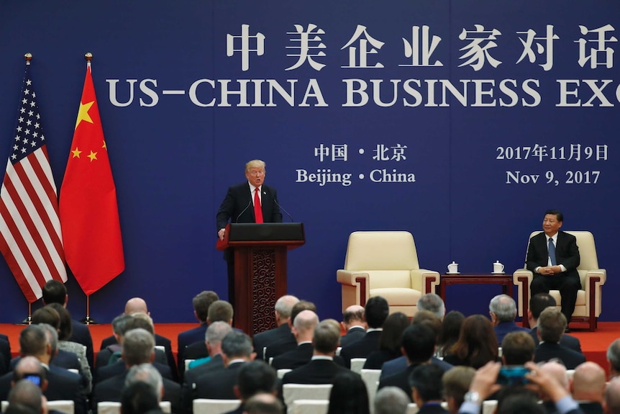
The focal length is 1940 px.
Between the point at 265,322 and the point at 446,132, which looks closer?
the point at 265,322

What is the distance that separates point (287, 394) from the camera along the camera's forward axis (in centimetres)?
877

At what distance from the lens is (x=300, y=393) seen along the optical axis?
347 inches

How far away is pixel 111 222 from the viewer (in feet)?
63.7

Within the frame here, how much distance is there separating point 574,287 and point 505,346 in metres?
9.76

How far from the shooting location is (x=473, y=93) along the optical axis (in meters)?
20.2

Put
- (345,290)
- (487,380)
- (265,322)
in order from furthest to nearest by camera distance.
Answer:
(345,290), (265,322), (487,380)

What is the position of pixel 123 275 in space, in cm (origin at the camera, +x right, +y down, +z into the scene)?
(-191, 70, 1984)

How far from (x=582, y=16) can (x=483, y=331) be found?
1091cm

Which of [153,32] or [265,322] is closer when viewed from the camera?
[265,322]

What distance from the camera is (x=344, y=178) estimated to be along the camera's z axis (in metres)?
20.1

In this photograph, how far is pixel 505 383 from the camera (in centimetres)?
841

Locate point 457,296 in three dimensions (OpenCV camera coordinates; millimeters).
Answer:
(1544, 936, 20312)

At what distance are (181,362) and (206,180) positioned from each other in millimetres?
8520

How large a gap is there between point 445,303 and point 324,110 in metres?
2.36

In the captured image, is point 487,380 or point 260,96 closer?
point 487,380

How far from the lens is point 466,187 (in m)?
20.2

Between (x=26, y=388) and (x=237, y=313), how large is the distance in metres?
7.85

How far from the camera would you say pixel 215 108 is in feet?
65.4

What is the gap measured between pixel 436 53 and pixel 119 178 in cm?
355

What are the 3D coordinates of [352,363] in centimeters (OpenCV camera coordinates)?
(23, 85, 1054)

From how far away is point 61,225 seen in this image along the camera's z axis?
19.3 m

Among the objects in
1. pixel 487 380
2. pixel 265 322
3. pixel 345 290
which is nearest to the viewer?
pixel 487 380
